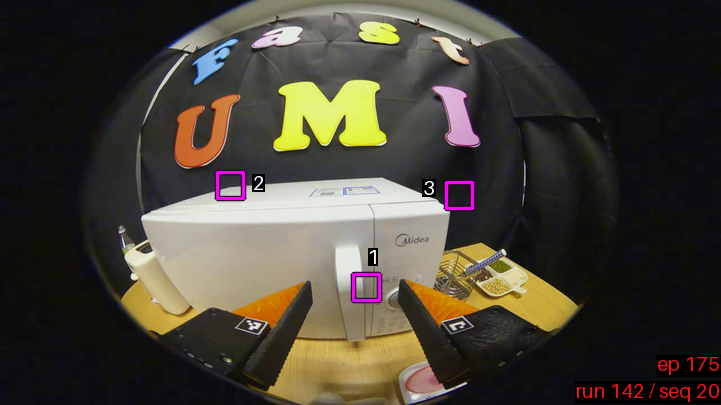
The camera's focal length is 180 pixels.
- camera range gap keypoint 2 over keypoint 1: 0.289 meters.
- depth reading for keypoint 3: 0.587 meters.
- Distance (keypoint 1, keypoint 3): 0.571 meters.
